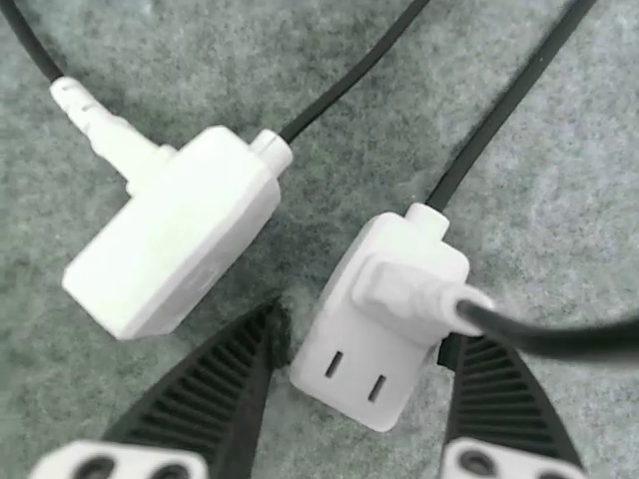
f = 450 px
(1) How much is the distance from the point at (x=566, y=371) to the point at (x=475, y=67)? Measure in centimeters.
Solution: 9.6 centimeters or so.
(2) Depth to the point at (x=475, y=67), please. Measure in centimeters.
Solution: Around 13.5 centimeters.
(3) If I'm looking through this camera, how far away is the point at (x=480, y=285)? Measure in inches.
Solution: Depth: 5.4 inches.
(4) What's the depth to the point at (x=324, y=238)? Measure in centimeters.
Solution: Looks like 13.2 centimeters.
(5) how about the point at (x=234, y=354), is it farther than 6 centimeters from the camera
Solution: Yes
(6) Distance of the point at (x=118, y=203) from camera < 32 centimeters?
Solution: Yes
